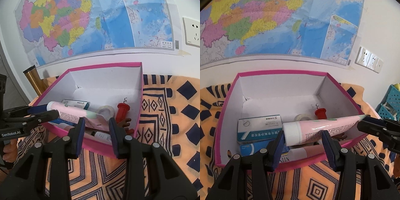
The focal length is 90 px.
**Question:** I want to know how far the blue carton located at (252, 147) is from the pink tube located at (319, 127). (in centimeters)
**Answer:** 14.3 cm

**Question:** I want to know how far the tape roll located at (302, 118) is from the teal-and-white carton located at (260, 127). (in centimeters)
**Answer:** 12.5 cm

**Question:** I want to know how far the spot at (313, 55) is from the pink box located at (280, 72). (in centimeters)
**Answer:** 13.4 cm

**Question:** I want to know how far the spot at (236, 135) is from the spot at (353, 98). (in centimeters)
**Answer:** 50.3 cm

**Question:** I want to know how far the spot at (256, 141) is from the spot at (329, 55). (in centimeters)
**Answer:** 35.9 cm

